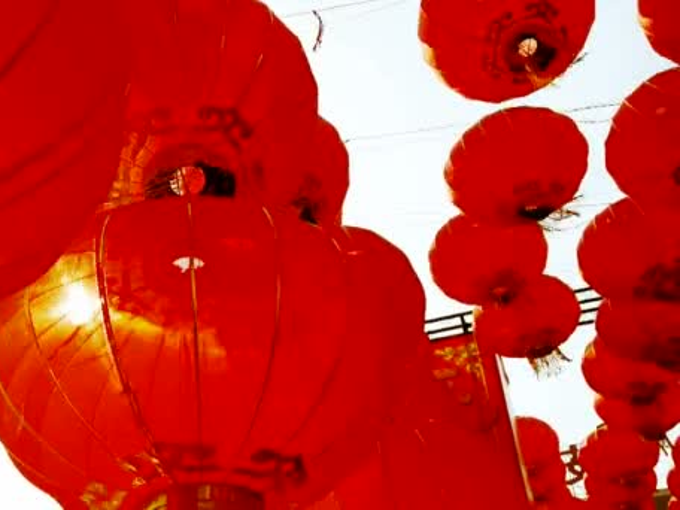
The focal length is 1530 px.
the glowing lantern located at <525, 164> width estimate: 42 cm
the glowing lantern located at <525, 164> distance from lens: 451 cm
